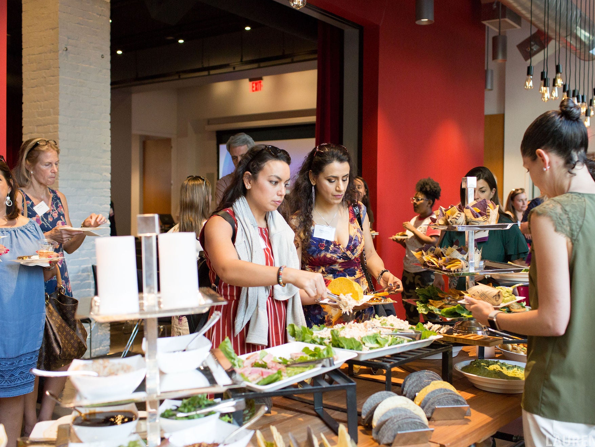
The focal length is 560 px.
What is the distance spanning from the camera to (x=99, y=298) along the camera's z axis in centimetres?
112

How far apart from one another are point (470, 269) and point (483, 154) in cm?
749

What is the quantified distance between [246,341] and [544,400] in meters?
1.01

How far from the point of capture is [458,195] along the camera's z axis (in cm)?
737

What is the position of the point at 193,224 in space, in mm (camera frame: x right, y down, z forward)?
(-786, 6, 4236)

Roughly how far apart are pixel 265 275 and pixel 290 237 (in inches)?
16.8

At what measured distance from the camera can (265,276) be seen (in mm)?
1779

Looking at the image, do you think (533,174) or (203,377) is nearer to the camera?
(203,377)

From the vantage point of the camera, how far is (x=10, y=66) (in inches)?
377

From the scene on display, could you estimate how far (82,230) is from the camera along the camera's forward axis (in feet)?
9.75

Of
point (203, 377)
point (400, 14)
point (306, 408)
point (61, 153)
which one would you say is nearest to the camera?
point (203, 377)

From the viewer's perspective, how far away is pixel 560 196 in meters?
1.47

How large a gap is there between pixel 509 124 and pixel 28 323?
889cm

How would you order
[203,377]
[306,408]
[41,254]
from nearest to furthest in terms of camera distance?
[203,377] < [306,408] < [41,254]

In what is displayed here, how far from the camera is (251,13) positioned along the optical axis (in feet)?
18.4

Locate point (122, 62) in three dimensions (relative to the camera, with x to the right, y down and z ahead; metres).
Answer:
(-3.01, -2.76, 9.69)

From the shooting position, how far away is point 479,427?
1.69 metres

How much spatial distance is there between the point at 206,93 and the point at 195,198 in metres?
7.53

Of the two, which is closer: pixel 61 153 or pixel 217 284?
pixel 217 284

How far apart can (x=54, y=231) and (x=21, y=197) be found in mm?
306

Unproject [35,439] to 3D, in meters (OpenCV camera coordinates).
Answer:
(-0.66, 0.55, 1.43)

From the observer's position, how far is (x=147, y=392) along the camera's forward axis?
1.12m

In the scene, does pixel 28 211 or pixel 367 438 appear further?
pixel 28 211
